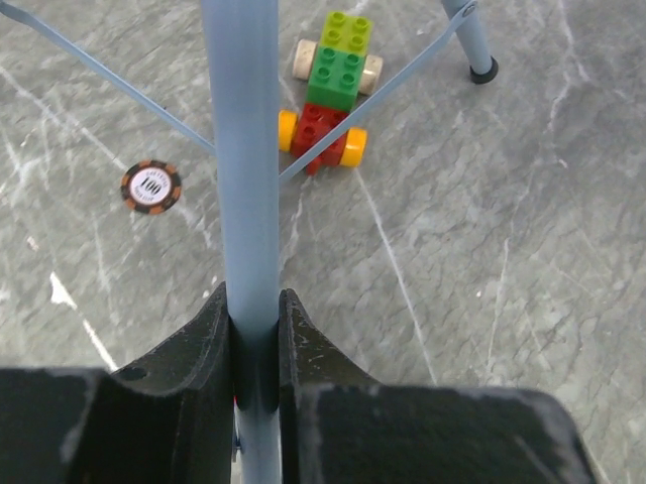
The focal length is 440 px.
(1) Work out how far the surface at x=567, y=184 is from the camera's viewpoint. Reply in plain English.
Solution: 34.0 centimeters.
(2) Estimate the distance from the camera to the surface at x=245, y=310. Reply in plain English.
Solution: About 10.5 centimeters from the camera.
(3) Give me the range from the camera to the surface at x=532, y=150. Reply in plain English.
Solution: Depth: 34.5 centimeters.
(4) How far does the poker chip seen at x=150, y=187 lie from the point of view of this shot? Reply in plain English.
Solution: About 28.5 centimeters from the camera.
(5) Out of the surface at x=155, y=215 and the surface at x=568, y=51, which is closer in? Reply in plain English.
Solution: The surface at x=155, y=215 is closer to the camera.
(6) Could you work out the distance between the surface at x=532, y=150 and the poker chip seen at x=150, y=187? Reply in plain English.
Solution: 28.2 centimeters or so.
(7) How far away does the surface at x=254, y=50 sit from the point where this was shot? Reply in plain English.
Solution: About 7.6 centimeters.
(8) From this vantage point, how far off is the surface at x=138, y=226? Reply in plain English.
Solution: Depth: 27.7 centimeters.
